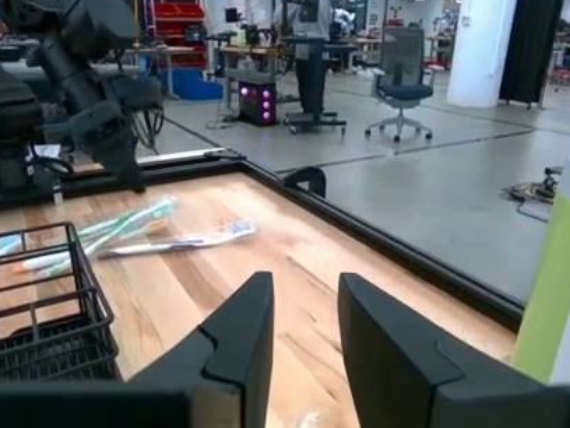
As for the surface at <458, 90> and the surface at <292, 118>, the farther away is the surface at <458, 90>.
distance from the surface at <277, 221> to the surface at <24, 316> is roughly 0.33 m
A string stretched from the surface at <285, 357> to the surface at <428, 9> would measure 6.31 m.
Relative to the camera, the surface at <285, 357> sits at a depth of 0.36 m.
